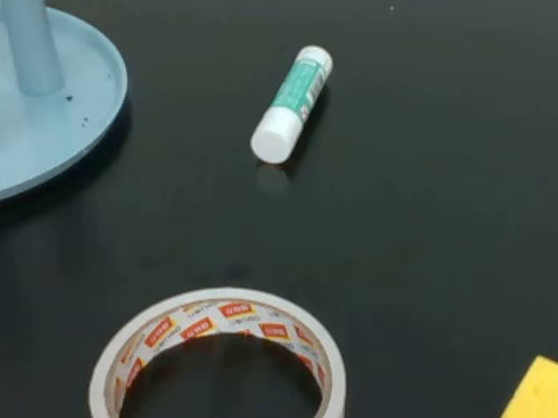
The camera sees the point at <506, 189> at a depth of 18.0 inches.
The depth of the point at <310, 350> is 14.5 inches.
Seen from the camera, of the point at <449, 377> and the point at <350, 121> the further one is the point at <350, 121>.
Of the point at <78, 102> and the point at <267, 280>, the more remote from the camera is the point at <78, 102>.
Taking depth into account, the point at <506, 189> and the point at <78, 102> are 8.9 inches apart.
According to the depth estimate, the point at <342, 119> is 19.7 inches from the camera.
